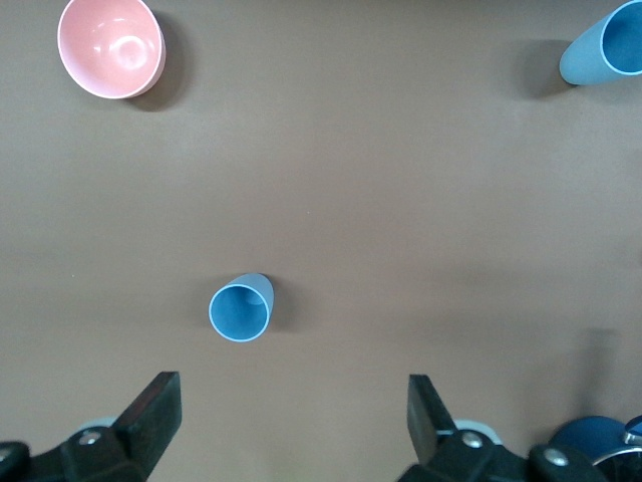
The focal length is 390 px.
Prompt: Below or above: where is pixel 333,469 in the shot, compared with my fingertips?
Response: Below.

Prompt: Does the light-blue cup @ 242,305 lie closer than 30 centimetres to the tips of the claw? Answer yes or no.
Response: No.

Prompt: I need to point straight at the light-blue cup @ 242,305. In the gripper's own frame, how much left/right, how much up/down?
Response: Left: 10.7 centimetres / down: 8.3 centimetres.

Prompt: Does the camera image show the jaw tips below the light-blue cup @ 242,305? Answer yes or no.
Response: Yes.

